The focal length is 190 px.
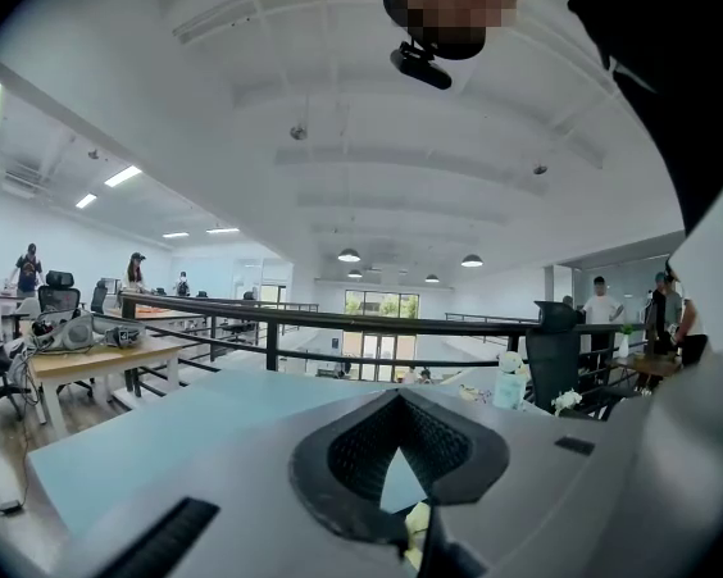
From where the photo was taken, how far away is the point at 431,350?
20.830ft

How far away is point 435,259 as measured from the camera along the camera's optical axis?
6718mm

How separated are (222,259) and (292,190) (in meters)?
3.104

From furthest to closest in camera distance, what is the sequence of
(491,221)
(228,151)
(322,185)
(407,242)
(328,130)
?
(407,242) > (491,221) > (322,185) > (328,130) > (228,151)

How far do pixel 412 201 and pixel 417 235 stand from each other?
159.1 centimetres

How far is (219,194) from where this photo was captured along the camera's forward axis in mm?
2052

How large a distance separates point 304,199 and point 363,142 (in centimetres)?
233.6

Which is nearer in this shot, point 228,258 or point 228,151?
point 228,151

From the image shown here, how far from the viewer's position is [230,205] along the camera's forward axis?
7.648 feet

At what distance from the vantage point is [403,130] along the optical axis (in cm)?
251.7

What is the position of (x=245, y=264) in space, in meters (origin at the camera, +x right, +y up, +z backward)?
(-3.344, 0.726, -4.966)

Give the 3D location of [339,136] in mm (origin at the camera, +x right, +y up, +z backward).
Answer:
(-348, 2579, -2728)

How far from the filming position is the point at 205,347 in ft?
7.528

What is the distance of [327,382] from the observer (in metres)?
0.712

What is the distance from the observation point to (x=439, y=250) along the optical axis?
6.490 meters

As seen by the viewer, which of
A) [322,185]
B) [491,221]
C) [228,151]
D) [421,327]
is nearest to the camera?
[421,327]

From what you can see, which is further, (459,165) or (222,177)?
(459,165)

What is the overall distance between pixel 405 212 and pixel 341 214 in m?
1.759

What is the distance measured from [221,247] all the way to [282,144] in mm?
3979

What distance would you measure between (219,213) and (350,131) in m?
2.382

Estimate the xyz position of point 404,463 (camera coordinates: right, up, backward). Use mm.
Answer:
(90, -347, -297)

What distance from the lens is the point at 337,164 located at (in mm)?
3369

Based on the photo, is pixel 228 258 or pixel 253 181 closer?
pixel 253 181
